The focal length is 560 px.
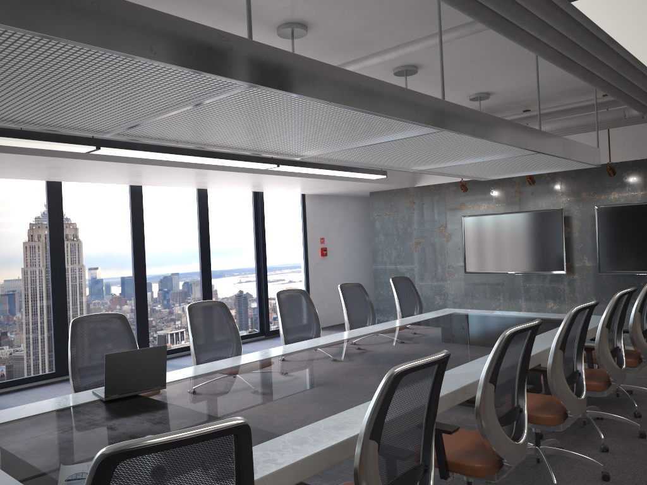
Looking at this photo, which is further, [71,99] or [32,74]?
[71,99]

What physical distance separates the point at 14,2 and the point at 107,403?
2.24m

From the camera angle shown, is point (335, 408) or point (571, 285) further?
point (571, 285)

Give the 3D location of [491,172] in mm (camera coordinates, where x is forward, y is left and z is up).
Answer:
(6319, -1899, 787)

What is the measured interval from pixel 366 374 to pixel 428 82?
3.85 meters

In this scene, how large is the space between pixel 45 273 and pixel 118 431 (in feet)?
16.8

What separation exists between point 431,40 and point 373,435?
11.0 ft

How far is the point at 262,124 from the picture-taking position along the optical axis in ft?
10.7

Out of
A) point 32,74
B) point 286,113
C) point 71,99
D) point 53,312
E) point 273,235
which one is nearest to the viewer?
point 32,74

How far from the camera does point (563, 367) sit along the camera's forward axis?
364 cm

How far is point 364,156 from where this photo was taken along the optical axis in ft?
15.5

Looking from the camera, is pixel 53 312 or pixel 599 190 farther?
pixel 599 190

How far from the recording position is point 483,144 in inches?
171

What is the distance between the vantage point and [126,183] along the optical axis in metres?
7.56

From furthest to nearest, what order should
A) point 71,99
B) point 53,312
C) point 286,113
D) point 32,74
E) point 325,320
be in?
point 325,320
point 53,312
point 286,113
point 71,99
point 32,74

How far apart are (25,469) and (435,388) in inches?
66.3

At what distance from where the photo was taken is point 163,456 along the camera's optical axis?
56.1 inches

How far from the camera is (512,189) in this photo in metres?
8.73

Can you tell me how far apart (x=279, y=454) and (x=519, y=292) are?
23.6 feet

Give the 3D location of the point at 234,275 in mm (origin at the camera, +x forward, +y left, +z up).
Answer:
(9343, 1491, -543)

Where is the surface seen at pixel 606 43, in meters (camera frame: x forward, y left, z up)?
(3.74, -1.89, 1.33)

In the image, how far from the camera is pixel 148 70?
222 centimetres

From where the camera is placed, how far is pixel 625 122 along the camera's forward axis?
6.32 metres
